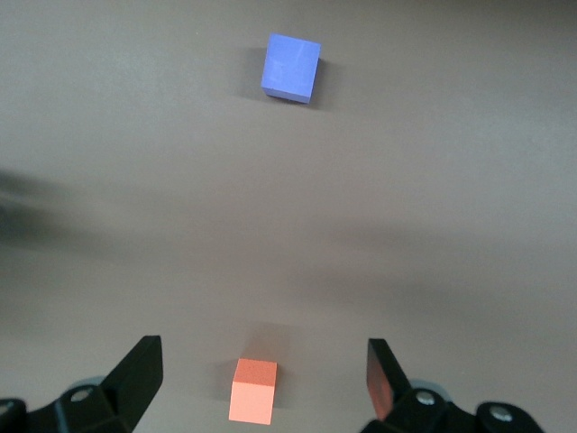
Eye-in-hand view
Query: Tell me the along-axis distance from the gripper's tips to the orange block seen at (255, 376). Use a full sentence.
Result: The axial distance from the jaws to the orange block seen at (255, 376) is 12.7 inches.
Query: gripper to the orange block seen at (255, 376): go left or go right? Use a full sentence.
Result: With respect to the fingers, the orange block seen at (255, 376) is located on the left.
Query: Determine how far the end effector tips are from the small light sky-blue matte cube seen at (291, 60). Use a full sentence.
Result: Distance from the claw tips to the small light sky-blue matte cube seen at (291, 60) is estimated at 13.4 inches.
Query: on the wrist cam picture how far up or down is the orange block seen at (255, 376) from where the fingers aim
Use a full sentence.
Result: Viewed through the wrist-mounted camera, the orange block seen at (255, 376) is displaced vertically from the gripper's boresight by 8.3 inches down.
